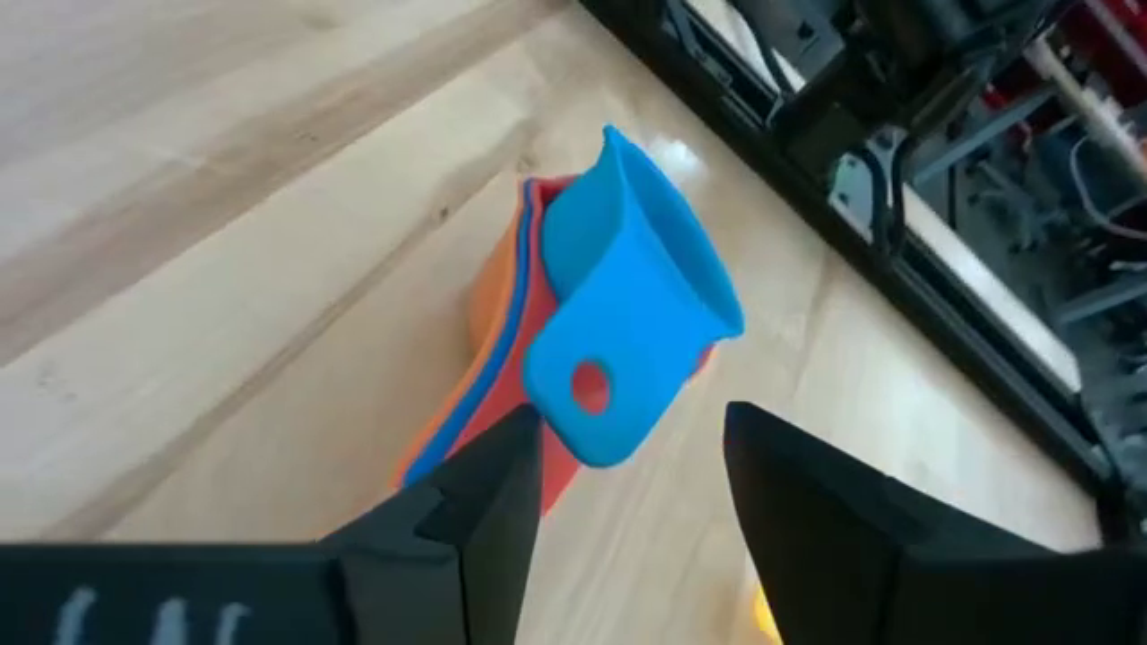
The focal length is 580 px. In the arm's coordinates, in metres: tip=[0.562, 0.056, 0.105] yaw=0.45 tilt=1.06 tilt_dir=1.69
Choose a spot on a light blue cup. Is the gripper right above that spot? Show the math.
Light blue cup: pixel (637, 269)
Going straight down, the gripper lands at: (618, 433)
Offset right in the image ≈ -0.003 m
Offset up in the image ≈ 0.030 m
Image right, in the arm's axes = (cos(yaw), sin(yaw)) = (cos(0.45), sin(0.45)) = (0.900, 0.435)
Image up, in the arm's axes = (-sin(yaw), cos(yaw)) = (-0.435, 0.900)
Move = offset right · image right + offset up · image up = -0.003 · (0.900, 0.435) + 0.030 · (-0.435, 0.900) = (-0.016, 0.026) m
Target = tip + move = (0.562, 0.056) + (-0.016, 0.026) = (0.546, 0.082) m
Distance to move = √((-0.016)² + 0.026²) = 0.031 m
Lined up (within 0.02 m)? 0.031 ≥ 0.02, so no
